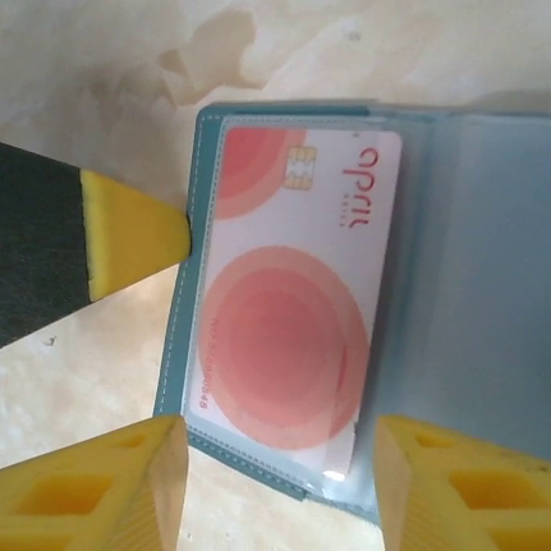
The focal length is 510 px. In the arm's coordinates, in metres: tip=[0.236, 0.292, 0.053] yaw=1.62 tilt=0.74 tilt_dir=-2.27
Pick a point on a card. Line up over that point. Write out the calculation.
Card: pixel (304, 196)
Where the gripper would land: (357, 398)
Error right in the picture ≈ -0.015 m
Error up in the picture ≈ 0.051 m
Picture right, in the arm's axes = (cos(yaw), sin(yaw)) = (cos(1.62), sin(1.62)) = (-0.049, 0.999)
Picture up, in the arm's axes = (-sin(yaw), cos(yaw)) = (-0.999, -0.049)
Move = error right × picture right + error up × picture up = -0.015 × (-0.049, 0.999) + 0.051 × (-0.999, -0.049) = (-0.050, -0.017) m
Goal = tip + move = (0.236, 0.292) + (-0.050, -0.017) = (0.186, 0.275) m
Distance to move = √((-0.050)² + (-0.017)²) = 0.053 m
Lined up before the move (within 0.02 m)? 0.053 ≥ 0.02, so no
